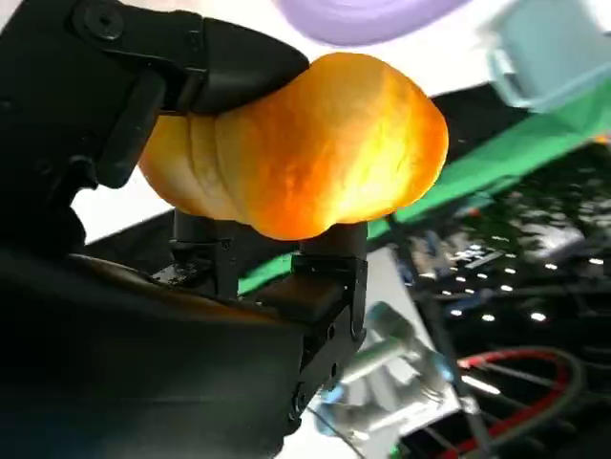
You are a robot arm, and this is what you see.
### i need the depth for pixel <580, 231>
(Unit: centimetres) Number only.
379.9

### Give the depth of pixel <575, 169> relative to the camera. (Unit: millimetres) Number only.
3623

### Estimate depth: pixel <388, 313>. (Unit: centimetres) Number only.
145.8

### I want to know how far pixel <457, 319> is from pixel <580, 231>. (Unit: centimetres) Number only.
157.1

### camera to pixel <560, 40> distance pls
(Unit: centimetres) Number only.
33.0

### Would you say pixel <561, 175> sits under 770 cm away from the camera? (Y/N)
Y

